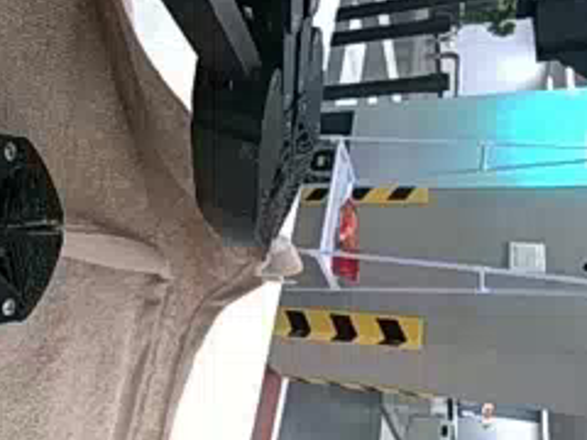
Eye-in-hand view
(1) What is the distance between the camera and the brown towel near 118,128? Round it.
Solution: Depth: 0.27 m.
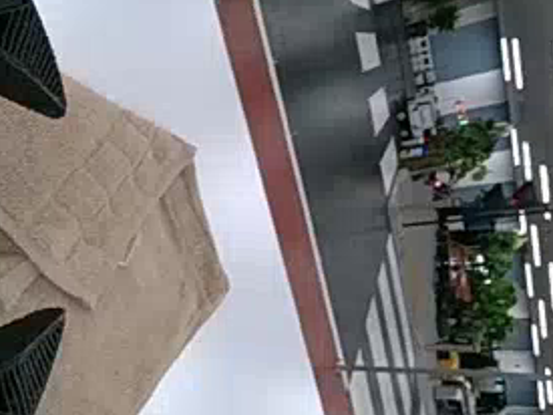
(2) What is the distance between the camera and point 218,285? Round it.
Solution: Depth: 0.41 m.
